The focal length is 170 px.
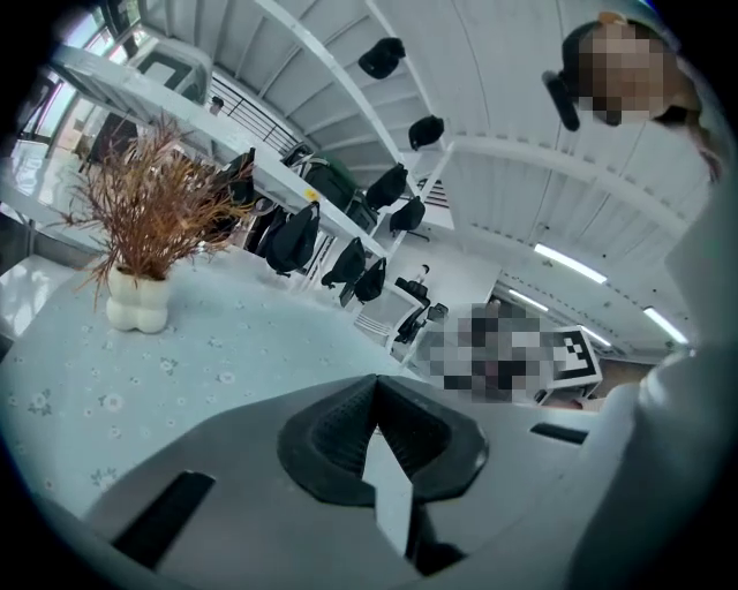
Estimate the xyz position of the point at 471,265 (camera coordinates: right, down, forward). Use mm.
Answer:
(2572, -723, 4127)

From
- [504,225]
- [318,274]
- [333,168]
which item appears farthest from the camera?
[504,225]

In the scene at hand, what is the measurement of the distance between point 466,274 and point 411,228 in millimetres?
3890

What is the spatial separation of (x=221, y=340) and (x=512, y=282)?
18.772 ft

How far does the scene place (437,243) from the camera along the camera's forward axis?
464.2cm

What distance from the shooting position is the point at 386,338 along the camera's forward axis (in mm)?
1356

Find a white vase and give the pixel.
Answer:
(136, 293)

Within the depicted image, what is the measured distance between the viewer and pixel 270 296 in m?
0.54

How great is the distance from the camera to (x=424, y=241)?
4.82m

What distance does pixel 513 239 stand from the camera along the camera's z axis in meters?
2.77

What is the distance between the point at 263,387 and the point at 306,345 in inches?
6.96

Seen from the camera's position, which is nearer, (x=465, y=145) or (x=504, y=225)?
(x=465, y=145)

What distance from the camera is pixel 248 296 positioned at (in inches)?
17.16

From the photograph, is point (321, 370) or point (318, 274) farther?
point (318, 274)

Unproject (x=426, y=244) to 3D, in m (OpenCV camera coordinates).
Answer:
(1.567, -1.403, 4.793)

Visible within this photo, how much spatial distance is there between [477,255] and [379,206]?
14.296 feet

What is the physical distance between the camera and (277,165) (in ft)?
1.37

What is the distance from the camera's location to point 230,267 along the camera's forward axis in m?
0.55
